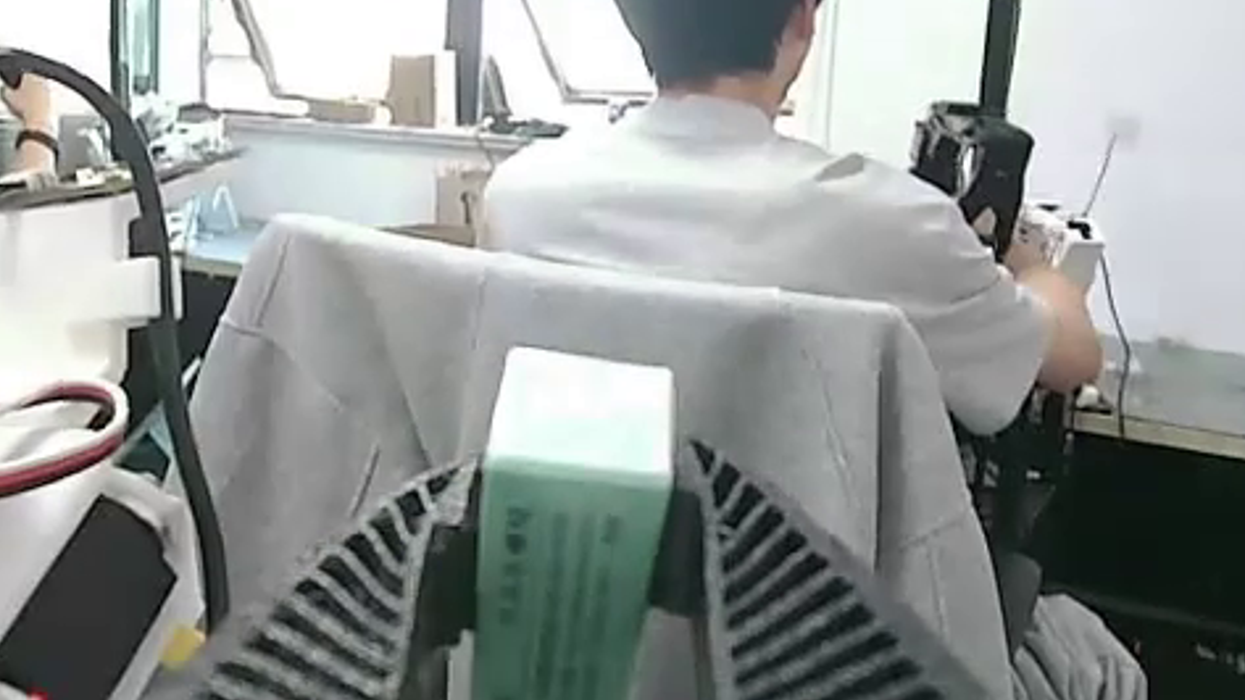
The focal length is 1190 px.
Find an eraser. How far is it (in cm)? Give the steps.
Position in the image: (561, 614)
Endpoints: (478, 618), (644, 628)
Apparent size = sqrt((644 - 478)^2 + (628 - 618)^2) = 166 px
Real size: about 1.8 cm
Depth = focal length * real size / apparent size = 1190 * 1.8 / 166 = 12.9 cm
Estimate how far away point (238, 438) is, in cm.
79.9
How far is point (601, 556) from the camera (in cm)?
12.4
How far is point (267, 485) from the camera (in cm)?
80.3
